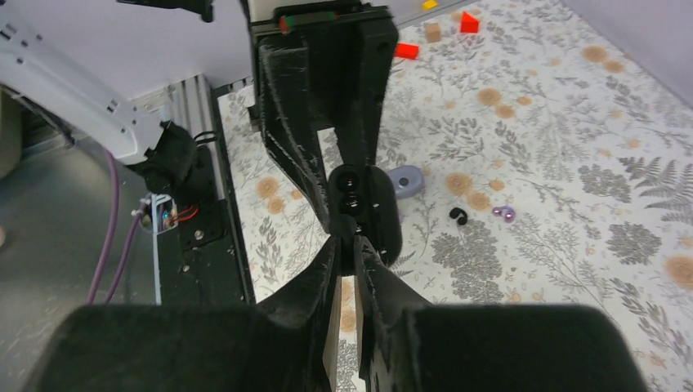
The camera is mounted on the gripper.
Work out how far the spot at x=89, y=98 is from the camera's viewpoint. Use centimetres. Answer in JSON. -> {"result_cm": 39.5}
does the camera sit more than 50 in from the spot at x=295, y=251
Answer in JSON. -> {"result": false}
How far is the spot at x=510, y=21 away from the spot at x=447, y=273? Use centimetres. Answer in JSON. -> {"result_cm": 52.4}
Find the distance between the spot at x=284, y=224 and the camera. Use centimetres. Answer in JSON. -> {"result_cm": 54.7}
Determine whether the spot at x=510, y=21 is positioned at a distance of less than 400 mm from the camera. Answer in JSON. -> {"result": false}
